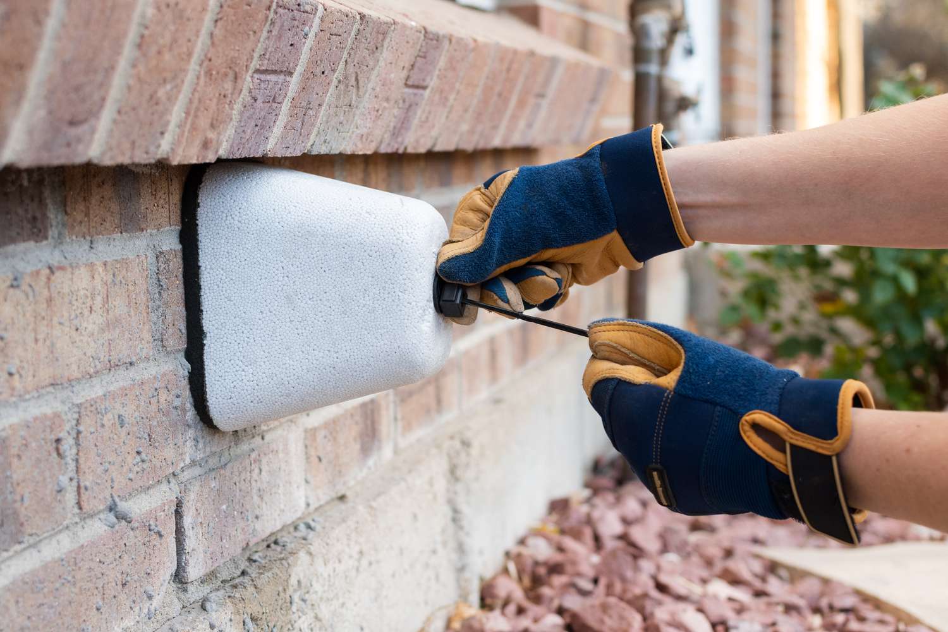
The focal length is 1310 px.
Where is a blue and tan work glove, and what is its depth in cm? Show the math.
Location: (722, 425)
Edge pixels: (589, 363), (862, 514)
Size in pixels = √((862 - 589)² + (514 - 363)²) = 312 px
Physical size ≈ 19.7 cm
Depth = focal length · physical size / size in pixels = 1310 · 19.7 / 312 = 82.7 cm
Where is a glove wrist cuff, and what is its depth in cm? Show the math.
Location: (811, 451)
Edge pixels: (803, 379), (820, 533)
Size in pixels = √((820 - 803)² + (533 - 379)²) = 155 px
Physical size ≈ 9.5 cm
Depth = focal length · physical size / size in pixels = 1310 · 9.5 / 155 = 80.3 cm
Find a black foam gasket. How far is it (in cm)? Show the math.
Location: (193, 292)
Edge pixels: (191, 167), (205, 423)
Size in pixels = √((205 - 191)² + (423 - 167)²) = 256 px
Physical size ≈ 16.5 cm
Depth = focal length · physical size / size in pixels = 1310 · 16.5 / 256 = 84.4 cm
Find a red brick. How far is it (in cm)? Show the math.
Location: (240, 504)
Edge pixels: (177, 569), (303, 447)
Size in pixels = √((303 - 177)² + (569 - 447)²) = 175 px
Physical size ≈ 11.9 cm
Depth = focal length · physical size / size in pixels = 1310 · 11.9 / 175 = 89.1 cm
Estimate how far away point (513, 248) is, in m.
0.877
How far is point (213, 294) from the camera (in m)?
0.842
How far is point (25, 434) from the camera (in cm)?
72.5
